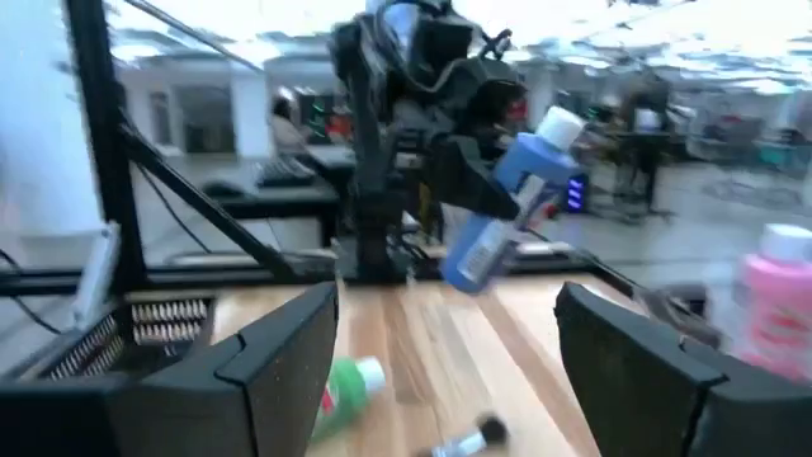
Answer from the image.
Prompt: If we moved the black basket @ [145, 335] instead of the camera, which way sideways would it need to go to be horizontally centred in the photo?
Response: right

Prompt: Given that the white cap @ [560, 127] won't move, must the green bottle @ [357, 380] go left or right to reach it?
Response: right

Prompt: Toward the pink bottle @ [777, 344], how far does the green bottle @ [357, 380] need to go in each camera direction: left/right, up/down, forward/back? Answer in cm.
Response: right 32.2 centimetres, then up 3.7 centimetres, then back 3.0 centimetres

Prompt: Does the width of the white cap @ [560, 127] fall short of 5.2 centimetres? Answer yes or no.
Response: yes

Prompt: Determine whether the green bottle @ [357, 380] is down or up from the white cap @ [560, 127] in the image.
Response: down

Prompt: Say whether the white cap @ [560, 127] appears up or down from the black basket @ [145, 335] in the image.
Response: up

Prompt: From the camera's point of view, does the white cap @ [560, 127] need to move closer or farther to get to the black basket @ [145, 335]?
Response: farther

